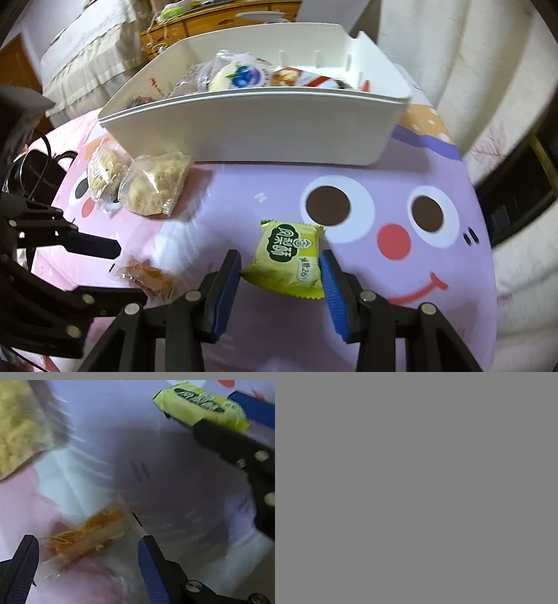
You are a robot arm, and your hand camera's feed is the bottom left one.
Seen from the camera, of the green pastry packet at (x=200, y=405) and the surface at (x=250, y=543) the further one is the surface at (x=250, y=543).
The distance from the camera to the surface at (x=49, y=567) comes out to 13.5 cm.
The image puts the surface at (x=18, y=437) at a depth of 11.4 cm.
